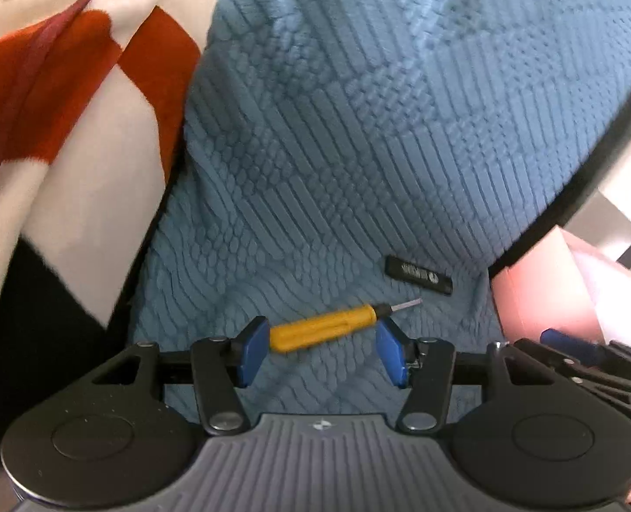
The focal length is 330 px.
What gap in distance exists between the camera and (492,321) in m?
0.338

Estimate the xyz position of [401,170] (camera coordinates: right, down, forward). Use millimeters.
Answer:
(72, -72, 263)

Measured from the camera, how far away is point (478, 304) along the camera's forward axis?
0.338 metres

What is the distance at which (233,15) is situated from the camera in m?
0.162

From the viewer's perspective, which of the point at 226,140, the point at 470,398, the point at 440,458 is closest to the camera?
the point at 440,458

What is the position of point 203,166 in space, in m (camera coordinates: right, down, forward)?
(-0.084, -0.067, 0.230)

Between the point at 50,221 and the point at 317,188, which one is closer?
the point at 50,221

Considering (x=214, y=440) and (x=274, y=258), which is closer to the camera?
(x=214, y=440)

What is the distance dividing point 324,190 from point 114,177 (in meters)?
0.168

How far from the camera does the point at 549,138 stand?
229 millimetres

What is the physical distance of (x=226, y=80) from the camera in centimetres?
19.4

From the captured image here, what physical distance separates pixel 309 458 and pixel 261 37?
22.2 cm

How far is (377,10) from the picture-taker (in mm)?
167

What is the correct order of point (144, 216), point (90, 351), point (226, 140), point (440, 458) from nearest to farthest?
point (440, 458) < point (90, 351) < point (144, 216) < point (226, 140)

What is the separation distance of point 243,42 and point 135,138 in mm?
93

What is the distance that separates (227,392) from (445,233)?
295 mm

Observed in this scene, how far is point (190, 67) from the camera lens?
203mm

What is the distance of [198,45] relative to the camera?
0.683 feet

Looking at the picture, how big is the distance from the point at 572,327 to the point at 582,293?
0.114 ft

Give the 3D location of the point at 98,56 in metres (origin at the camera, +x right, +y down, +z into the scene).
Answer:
(-0.110, -0.100, 0.113)

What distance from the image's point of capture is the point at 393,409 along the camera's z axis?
0.780 ft

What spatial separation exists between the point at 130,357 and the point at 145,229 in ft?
0.475

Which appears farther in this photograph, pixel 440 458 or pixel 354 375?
pixel 354 375
